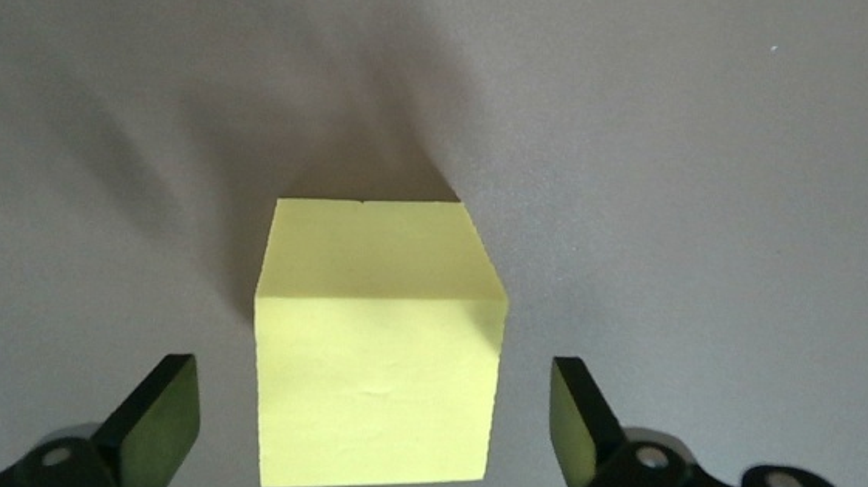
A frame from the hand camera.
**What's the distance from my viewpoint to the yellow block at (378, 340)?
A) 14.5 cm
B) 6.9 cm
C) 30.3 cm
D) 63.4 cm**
A

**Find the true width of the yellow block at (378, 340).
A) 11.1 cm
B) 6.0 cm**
B

